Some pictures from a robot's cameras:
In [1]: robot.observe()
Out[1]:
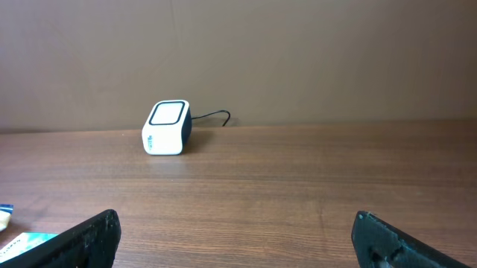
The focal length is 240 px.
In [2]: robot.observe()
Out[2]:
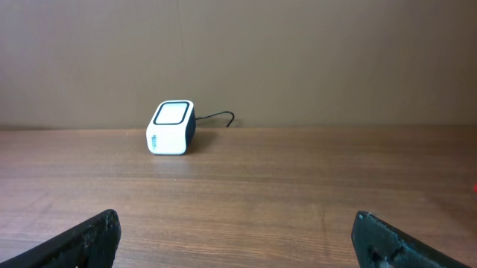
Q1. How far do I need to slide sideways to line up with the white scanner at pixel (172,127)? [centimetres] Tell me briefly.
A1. About 14.1 centimetres left, I think.

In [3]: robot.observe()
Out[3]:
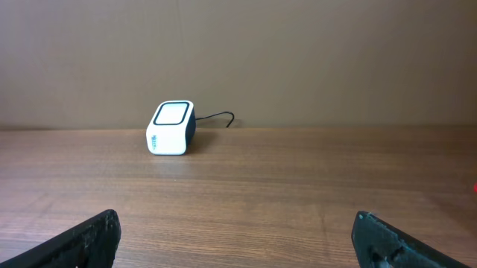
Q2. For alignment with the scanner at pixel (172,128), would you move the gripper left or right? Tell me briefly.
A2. Looks like left.

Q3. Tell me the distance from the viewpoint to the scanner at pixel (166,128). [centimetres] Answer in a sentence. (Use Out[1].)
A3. The scanner at pixel (166,128) sits about 51.0 centimetres away.

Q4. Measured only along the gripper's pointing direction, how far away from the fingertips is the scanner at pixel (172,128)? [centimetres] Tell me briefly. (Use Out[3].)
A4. Around 39.9 centimetres forward.

